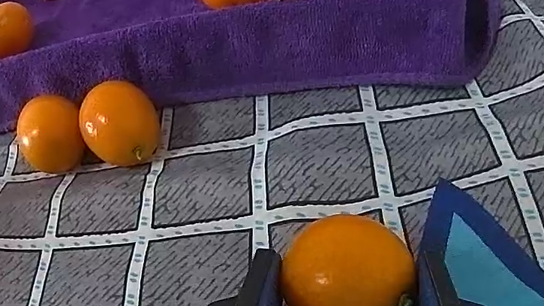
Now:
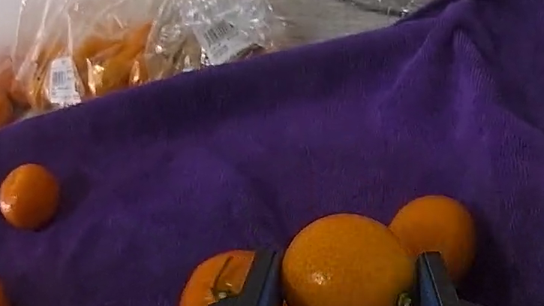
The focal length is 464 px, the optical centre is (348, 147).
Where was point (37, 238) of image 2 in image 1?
[56, 3]
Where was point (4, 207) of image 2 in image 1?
out of view
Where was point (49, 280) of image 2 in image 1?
[70, 16]
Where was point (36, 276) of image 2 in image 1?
[57, 18]
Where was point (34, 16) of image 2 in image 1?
out of view
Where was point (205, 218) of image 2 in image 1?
out of view
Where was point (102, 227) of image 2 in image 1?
out of view
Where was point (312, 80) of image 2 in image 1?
out of view
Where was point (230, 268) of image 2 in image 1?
out of view
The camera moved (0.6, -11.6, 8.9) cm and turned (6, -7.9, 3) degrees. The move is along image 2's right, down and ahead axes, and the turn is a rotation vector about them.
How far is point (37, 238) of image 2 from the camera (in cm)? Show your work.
Match in image 1: (56, 3)
Lens distortion: too large to triangulate
Depth by eye ≈ 21.9 cm
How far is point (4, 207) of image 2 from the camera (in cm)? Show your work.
Match in image 1: out of view, so can't triangulate
Depth by eye ≈ 21.3 cm
